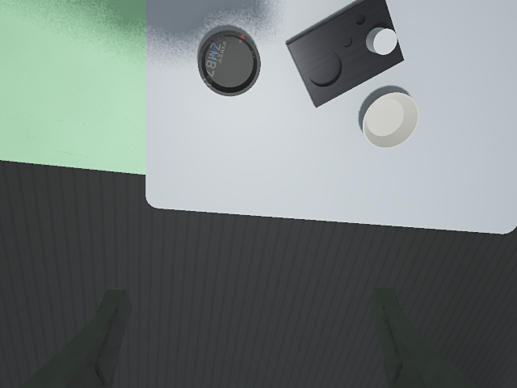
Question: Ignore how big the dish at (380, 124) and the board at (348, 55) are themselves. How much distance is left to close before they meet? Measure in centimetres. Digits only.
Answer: 2

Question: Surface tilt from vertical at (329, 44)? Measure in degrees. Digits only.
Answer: 90

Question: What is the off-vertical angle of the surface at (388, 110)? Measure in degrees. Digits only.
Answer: 90

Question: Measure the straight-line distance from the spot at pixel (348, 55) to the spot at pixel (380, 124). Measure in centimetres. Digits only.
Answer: 9

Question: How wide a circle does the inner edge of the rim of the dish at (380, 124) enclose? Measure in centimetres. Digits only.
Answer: 6

